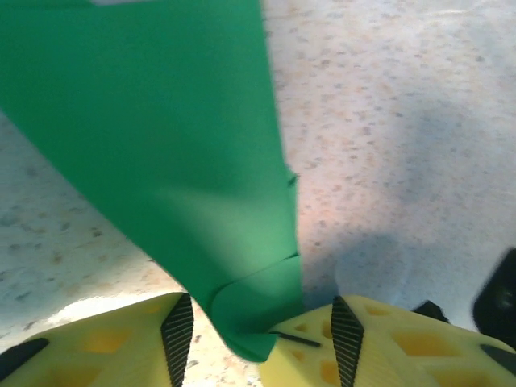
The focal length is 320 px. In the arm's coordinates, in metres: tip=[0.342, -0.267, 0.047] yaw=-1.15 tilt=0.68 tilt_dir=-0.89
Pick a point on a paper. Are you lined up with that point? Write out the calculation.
Paper: pixel (162, 121)
Spot straight below the gripper: (205, 260)
Error right in the picture ≈ -0.011 m
Error up in the picture ≈ 0.053 m
Picture right, in the arm's axes = (cos(yaw), sin(yaw)) = (cos(-1.15), sin(-1.15)) = (0.408, -0.913)
Picture up, in the arm's axes = (-sin(yaw), cos(yaw)) = (0.913, 0.408)
Move = error right · picture right + error up · picture up = -0.011 · (0.408, -0.913) + 0.053 · (0.913, 0.408) = (0.044, 0.032) m
Target = tip + move = (0.342, -0.267) + (0.044, 0.032) = (0.386, -0.235) m
Length of the move = √(0.044² + 0.032²) = 0.054 m
Lined up (within 0.02 m)? 0.054 ≥ 0.02, so no
